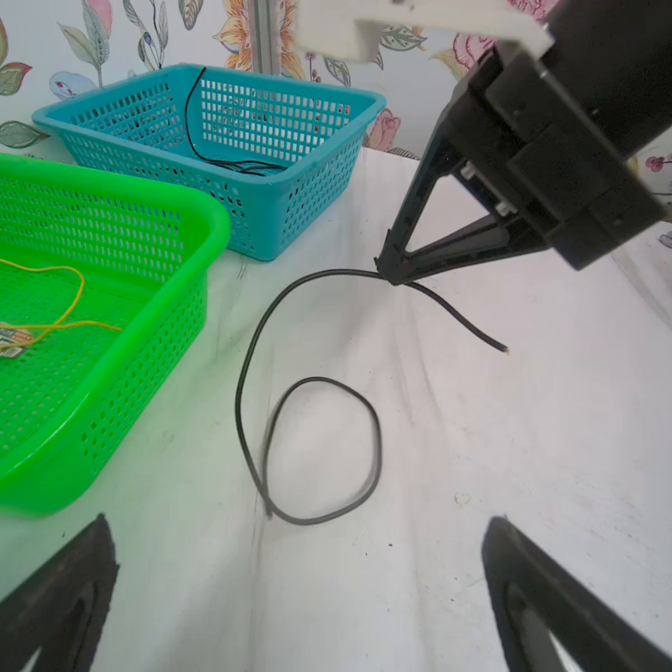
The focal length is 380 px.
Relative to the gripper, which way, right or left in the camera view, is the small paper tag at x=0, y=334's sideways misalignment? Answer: left
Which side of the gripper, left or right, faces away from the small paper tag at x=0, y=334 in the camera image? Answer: right
